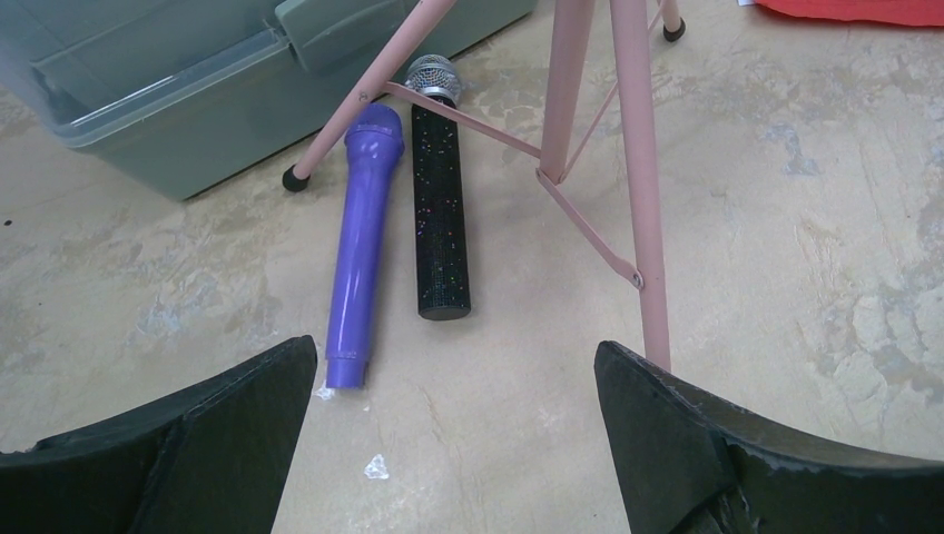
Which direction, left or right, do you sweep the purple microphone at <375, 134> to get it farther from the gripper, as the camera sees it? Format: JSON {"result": "left"}
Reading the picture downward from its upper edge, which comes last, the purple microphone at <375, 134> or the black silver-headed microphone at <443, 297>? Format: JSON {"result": "the black silver-headed microphone"}
